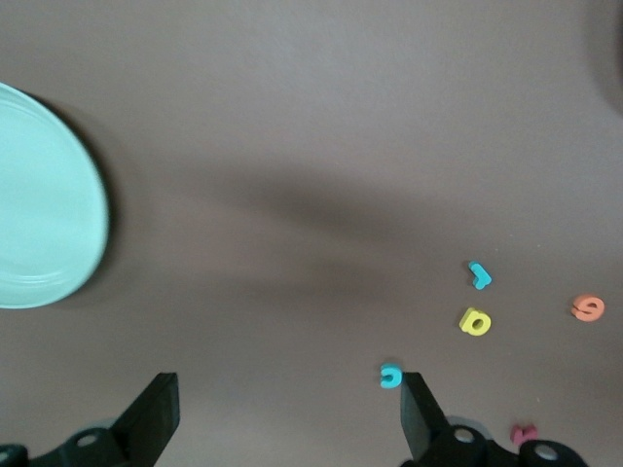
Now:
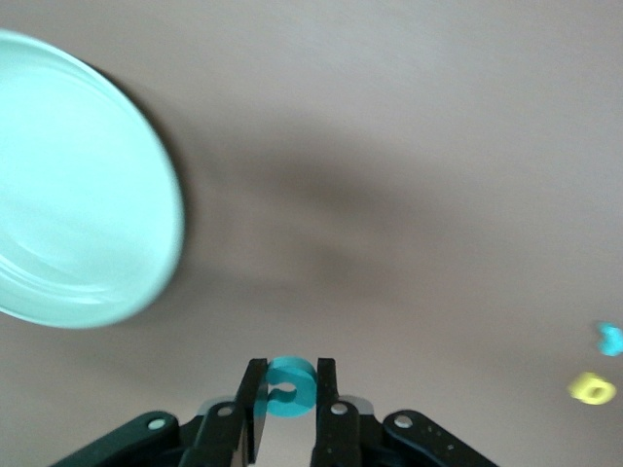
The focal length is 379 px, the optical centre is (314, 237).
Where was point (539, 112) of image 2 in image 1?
[377, 93]
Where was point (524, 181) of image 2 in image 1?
[378, 148]
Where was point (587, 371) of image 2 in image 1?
[469, 306]
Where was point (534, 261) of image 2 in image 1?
[402, 214]
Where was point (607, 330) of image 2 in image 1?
[474, 267]
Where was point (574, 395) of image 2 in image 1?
[464, 329]
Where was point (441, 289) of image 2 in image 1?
[332, 247]
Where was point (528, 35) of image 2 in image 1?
[354, 36]
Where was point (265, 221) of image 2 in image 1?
[179, 204]
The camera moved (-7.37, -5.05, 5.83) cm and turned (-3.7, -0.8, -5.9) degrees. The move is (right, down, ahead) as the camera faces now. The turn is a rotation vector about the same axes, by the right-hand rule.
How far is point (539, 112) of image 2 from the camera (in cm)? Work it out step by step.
Match in image 1: (377, 93)
Lens distortion: small
With the camera's turn undone = (377, 93) rotated by (3.7, 0.8, 5.9) degrees = (400, 72)
Parallax in x = 400 - 539 = -139 px
Pixels from centre = 400 - 314 = 86 px
Depth = (focal length * move right - pixels from centre * move ahead) / parallax = (379 * (-7.37) - 86 * 5.83) / (-139) = (-2793.23 - 501.38) / (-139) = -3294.61 / (-139) = 23.7 cm
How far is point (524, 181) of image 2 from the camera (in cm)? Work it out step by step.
Match in image 1: (378, 148)
Lens distortion: small
With the camera's turn undone = (378, 148) rotated by (3.7, 0.8, 5.9) degrees = (395, 129)
Parallax in x = 395 - 524 = -129 px
Pixels from centre = 395 - 314 = 81 px
Depth = (focal length * move right - pixels from centre * move ahead) / parallax = (379 * (-7.37) - 81 * 5.83) / (-129) = (-2793.23 - 472.23) / (-129) = -3265.46 / (-129) = 25.3 cm
